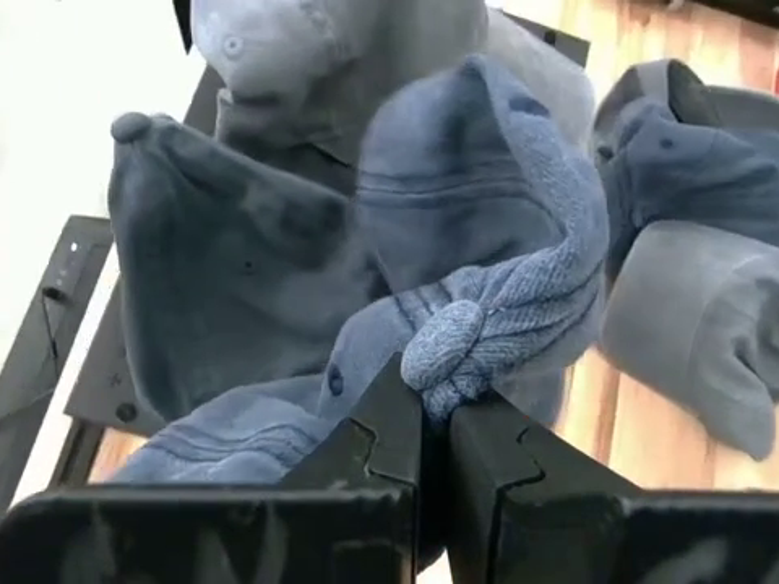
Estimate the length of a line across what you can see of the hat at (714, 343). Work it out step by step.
True span ≈ 15.6 cm
Edges: (676, 401), (778, 249)
Apparent span = √((778 - 676)² + (401 - 249)²) = 183 px
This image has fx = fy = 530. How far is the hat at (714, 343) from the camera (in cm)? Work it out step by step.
Depth = focal length · true span / apparent span = 530 · 15.6 / 183 = 45.2 cm
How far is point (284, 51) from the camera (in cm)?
20.1
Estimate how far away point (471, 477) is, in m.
0.071
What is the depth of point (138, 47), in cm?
135.6
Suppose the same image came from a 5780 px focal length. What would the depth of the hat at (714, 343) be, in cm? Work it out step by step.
Depth = focal length · true span / apparent span = 5780 · 15.6 / 183 = 492.7 cm
